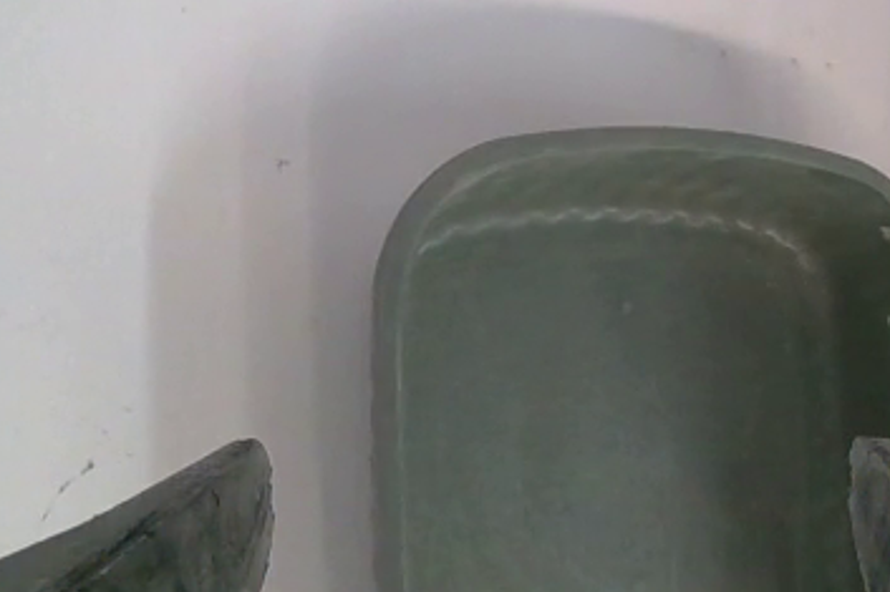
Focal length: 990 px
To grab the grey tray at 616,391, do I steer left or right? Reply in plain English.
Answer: To line up with the grey tray at 616,391, the gripper must shift right.
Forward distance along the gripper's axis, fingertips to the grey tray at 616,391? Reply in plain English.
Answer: The axial distance from the jaws to the grey tray at 616,391 is 16.7 cm.
